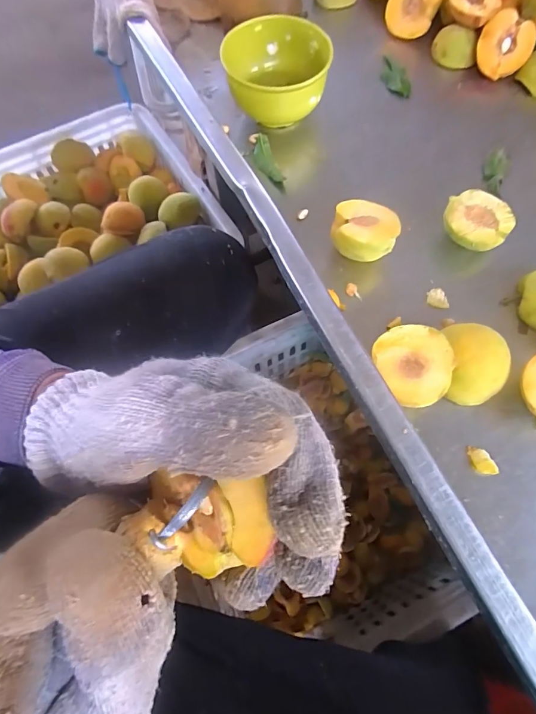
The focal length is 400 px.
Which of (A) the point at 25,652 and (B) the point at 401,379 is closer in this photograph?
(A) the point at 25,652

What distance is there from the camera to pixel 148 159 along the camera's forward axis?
62.9 cm

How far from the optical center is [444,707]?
209 mm

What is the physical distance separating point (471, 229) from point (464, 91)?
0.227 m

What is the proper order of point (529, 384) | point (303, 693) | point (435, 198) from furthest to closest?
point (435, 198)
point (529, 384)
point (303, 693)

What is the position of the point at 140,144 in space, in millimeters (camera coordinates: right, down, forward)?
(-193, -322, 625)

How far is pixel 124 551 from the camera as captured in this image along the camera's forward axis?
14.2 centimetres

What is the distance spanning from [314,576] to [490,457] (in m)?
0.229

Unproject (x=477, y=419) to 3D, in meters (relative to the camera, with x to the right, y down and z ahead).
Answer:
(0.171, 0.052, 0.316)

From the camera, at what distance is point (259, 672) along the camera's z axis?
0.241 metres

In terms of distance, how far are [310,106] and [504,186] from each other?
0.710 ft

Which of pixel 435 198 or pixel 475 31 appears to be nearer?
pixel 435 198

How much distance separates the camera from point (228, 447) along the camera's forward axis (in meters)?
0.130

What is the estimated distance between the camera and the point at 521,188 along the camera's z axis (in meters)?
0.404

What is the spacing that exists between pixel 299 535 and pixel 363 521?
1.588 ft

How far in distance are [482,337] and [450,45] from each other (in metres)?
0.392

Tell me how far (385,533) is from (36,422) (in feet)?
1.634

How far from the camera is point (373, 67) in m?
0.479

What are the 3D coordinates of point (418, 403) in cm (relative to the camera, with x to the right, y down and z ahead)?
(11.5, 3.6, 29.6)

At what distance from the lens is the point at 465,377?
0.304m

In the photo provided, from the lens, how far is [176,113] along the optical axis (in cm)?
66.6

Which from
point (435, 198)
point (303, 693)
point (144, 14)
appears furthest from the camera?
point (144, 14)

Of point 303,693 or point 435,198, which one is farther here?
point 435,198
